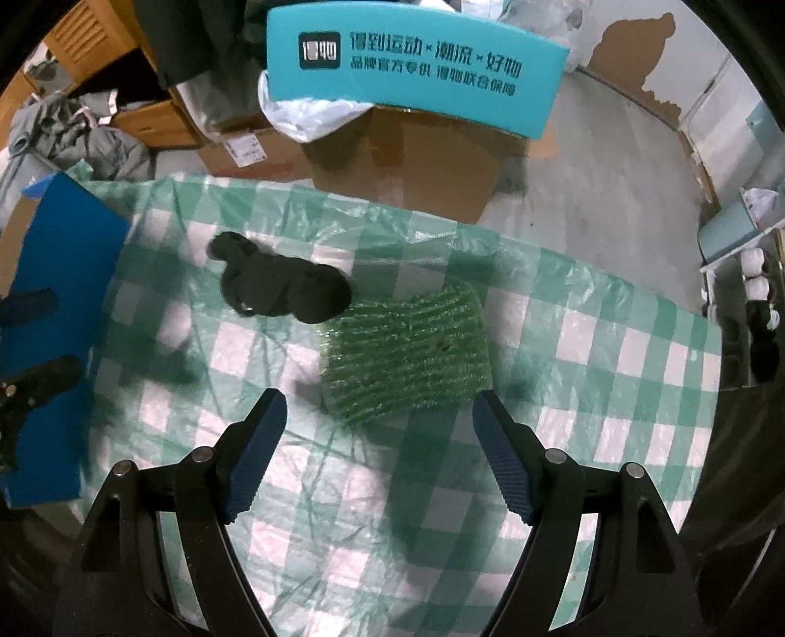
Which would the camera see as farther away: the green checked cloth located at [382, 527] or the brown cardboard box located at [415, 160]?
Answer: The brown cardboard box
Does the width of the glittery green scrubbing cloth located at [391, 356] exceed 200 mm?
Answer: No
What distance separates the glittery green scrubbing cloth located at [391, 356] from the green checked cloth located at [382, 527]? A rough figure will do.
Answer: Around 120 mm
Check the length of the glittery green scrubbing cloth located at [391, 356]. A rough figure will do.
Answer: Around 103 mm
